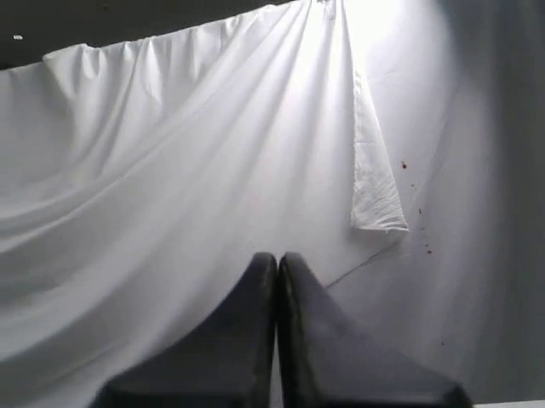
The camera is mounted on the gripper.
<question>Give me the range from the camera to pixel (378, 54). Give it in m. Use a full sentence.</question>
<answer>Seen from the camera, pixel (378, 54) lies at a depth of 1.16 metres.</answer>
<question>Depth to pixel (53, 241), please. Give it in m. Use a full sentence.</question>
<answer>From the lens, pixel (53, 241) is about 1.35 metres away.</answer>
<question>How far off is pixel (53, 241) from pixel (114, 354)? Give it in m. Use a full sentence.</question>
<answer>The vector from pixel (114, 354) to pixel (53, 241) has a length of 0.41 metres.</answer>
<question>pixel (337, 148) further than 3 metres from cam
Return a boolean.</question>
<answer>false</answer>
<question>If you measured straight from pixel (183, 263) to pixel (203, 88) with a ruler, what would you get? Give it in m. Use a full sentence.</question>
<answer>The direct distance between pixel (183, 263) and pixel (203, 88) works out to 0.53 metres.</answer>
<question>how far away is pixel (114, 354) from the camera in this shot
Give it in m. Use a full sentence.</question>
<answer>From the viewpoint of this photo, pixel (114, 354) is 1.34 metres away.</answer>
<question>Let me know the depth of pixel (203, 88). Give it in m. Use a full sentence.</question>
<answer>Pixel (203, 88) appears at a camera distance of 1.26 metres.</answer>
